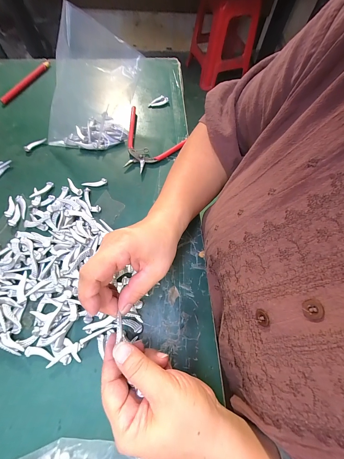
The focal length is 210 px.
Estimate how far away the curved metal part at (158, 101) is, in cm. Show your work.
Opposite edges: (148, 108), (168, 97)
True span: about 4.4 cm
Span in pixels = sqrt((168 - 148)^2 + (108 - 97)^2) = 23 px
Depth = focal length * true span / span in pixels = 210 * 4.4 / 23 = 40.2 cm
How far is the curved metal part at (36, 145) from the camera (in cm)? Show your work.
Opposite edges: (24, 150), (46, 138)
True span: about 4.3 cm
Span in pixels = sqrt((46 - 24)^2 + (150 - 138)^2) = 25 px
Depth = focal length * true span / span in pixels = 210 * 4.3 / 25 = 36.1 cm
